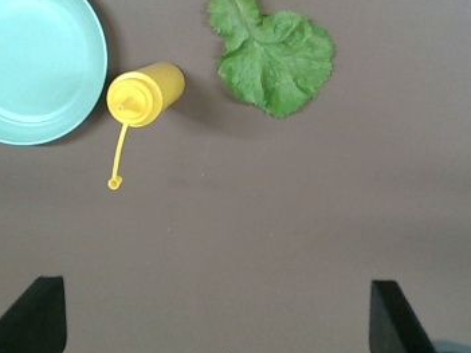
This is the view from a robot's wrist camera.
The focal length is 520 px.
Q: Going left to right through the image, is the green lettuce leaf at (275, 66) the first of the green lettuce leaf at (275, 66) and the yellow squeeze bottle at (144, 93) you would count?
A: No
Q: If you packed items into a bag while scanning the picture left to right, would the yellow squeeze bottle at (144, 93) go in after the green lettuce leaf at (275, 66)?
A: No
